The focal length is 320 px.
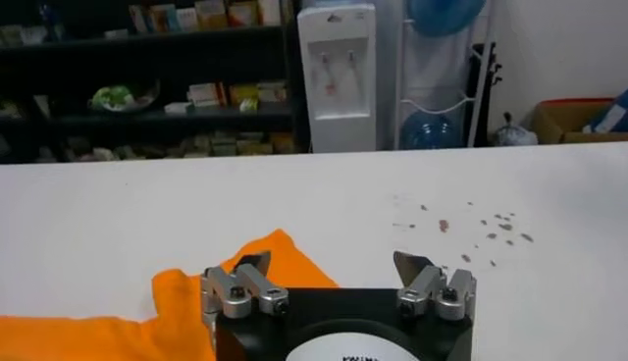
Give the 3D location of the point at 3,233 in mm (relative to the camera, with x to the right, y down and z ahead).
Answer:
(-365, 60, 371)

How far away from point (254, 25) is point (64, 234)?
129.3 centimetres

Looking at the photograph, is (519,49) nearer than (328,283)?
No

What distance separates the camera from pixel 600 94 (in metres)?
1.59

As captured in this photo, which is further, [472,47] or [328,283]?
[472,47]

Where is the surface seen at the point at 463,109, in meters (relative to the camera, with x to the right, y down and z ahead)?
(0.669, -0.332, 1.467)

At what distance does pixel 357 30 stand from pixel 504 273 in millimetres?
1178

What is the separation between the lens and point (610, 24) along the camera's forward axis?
1434mm

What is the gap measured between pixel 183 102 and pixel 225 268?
1631 millimetres

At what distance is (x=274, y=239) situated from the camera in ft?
1.02

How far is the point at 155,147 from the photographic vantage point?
1.97m

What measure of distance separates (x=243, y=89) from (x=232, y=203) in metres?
1.45

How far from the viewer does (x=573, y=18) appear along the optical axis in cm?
143.7

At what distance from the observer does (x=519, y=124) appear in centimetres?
170.9

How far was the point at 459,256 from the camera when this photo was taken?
0.905 feet

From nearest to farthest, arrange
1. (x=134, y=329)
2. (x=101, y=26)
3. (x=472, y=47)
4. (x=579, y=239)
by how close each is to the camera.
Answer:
(x=134, y=329) < (x=579, y=239) < (x=472, y=47) < (x=101, y=26)

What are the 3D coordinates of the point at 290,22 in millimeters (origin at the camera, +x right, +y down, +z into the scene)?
(-119, -710, 1423)

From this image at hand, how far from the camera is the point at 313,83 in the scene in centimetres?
138.2

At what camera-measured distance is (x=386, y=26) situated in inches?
60.47

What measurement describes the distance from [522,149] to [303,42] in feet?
3.46

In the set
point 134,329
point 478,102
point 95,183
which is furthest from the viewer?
point 478,102

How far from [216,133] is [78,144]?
0.89 meters

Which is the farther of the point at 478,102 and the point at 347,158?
the point at 478,102
